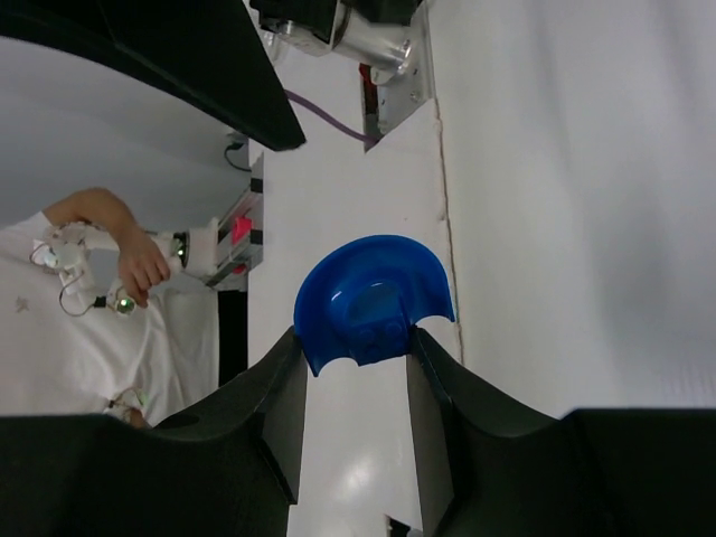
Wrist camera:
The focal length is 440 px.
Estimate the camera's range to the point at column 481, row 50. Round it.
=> Measured from the camera, the point at column 481, row 50 is 0.39 meters away.
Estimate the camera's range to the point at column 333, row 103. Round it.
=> Measured from the camera, the point at column 333, row 103 is 0.63 meters away.
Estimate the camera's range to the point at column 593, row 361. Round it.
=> Measured from the camera, the point at column 593, row 361 is 0.28 meters away.
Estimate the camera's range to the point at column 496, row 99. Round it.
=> Measured from the camera, the point at column 496, row 99 is 0.37 meters away.
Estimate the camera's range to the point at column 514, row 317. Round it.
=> Measured from the camera, the point at column 514, row 317 is 0.34 meters away.
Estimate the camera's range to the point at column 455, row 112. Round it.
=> Measured from the camera, the point at column 455, row 112 is 0.41 meters away.
